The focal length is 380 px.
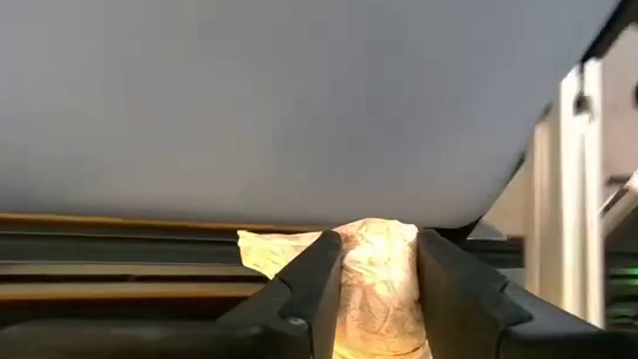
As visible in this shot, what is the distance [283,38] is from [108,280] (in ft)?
0.386

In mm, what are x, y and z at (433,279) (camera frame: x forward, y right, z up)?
(86, 26, -23)

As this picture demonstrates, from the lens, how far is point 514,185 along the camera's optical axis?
0.165 meters

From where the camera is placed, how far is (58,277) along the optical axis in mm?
146

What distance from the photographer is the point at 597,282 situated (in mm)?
132

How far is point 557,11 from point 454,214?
0.103 meters

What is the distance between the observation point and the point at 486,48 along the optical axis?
0.427 ft

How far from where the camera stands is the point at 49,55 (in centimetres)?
10.8

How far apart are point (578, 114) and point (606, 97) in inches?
0.88

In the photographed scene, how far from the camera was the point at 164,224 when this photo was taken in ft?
0.524

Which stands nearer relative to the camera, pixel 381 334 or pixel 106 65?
pixel 381 334

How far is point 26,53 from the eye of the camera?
0.107m

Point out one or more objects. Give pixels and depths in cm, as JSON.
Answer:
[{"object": "metal frame post", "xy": [563, 200], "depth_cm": 13.7}]

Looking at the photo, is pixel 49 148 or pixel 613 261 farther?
pixel 613 261

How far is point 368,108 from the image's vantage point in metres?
0.140

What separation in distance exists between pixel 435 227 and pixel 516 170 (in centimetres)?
5.2

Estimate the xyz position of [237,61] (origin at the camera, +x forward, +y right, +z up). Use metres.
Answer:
(0.119, -0.025, 0.037)
